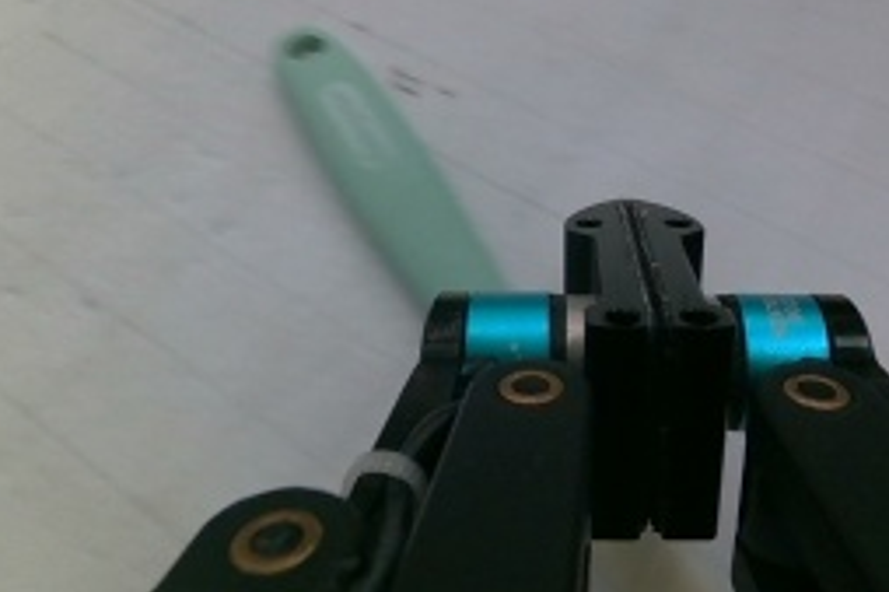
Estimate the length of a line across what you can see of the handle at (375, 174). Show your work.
True size ≈ 1.9 cm
Opposite edges: (339, 199), (421, 144)
Apparent size = sqrt((421 - 339)^2 + (199 - 144)^2) = 99 px
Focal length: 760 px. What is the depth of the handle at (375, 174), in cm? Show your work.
Distance = focal length * true size / apparent size = 760 * 1.9 / 99 = 14.6 cm
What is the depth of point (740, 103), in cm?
15.9
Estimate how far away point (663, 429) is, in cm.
7.6
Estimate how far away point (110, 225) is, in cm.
14.3
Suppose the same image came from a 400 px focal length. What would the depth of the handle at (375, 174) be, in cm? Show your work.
Distance = focal length * true size / apparent size = 400 * 1.9 / 99 = 7.7 cm
